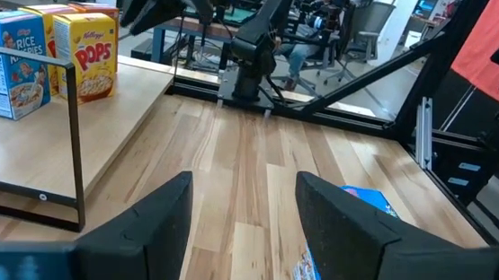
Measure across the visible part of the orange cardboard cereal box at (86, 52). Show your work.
True size ≈ 12.6 cm
Edge pixels: (83, 14), (90, 101)
Size in pixels = √((90 − 83)² + (101 − 14)²) = 87 px
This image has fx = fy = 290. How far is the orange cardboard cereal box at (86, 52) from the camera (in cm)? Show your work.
Depth = focal length × true size ÷ size in pixels = 290 × 12.6 ÷ 87 = 42.0 cm
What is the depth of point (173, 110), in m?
0.579
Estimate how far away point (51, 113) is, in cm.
40.3
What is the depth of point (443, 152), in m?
0.653
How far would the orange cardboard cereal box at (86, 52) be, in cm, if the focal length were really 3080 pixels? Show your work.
Depth = focal length × true size ÷ size in pixels = 3080 × 12.6 ÷ 87 = 446.1 cm
